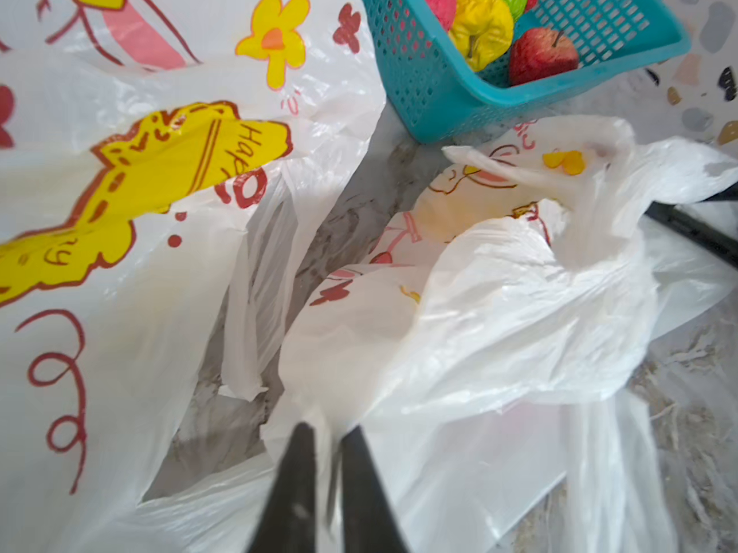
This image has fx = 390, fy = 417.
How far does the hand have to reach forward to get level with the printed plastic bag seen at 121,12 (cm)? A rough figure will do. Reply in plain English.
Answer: That'd be 7cm.
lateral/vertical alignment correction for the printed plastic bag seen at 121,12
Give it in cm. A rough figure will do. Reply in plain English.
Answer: Move 6cm left and 9cm up.
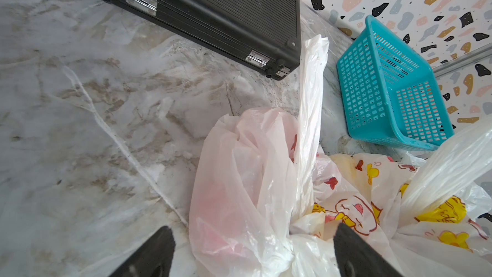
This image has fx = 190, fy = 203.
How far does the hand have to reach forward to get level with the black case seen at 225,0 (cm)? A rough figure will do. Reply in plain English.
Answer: That'd be 22cm.
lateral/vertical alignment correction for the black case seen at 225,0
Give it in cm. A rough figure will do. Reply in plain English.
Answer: Move 4cm left and 12cm up.
